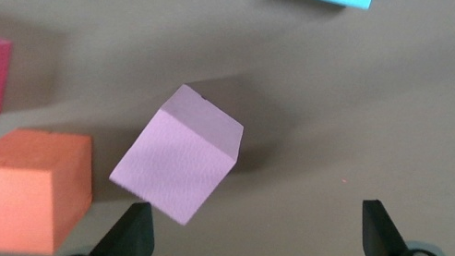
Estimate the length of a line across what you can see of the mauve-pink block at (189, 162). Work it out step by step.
Real size: about 6.0 cm
Opposite edges: (144, 128), (218, 184)
Size in the image = sqrt((218 - 144)^2 + (184 - 128)^2) = 93 px
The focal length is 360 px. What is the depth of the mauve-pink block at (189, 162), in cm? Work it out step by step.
Distance from the camera = focal length * real size / size in the image = 360 * 6.0 / 93 = 23.2 cm
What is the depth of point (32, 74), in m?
0.273
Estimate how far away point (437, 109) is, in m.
0.294
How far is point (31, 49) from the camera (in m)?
0.268
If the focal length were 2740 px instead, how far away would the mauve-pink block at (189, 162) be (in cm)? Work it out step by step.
Distance from the camera = focal length * real size / size in the image = 2740 * 6.0 / 93 = 176.8 cm
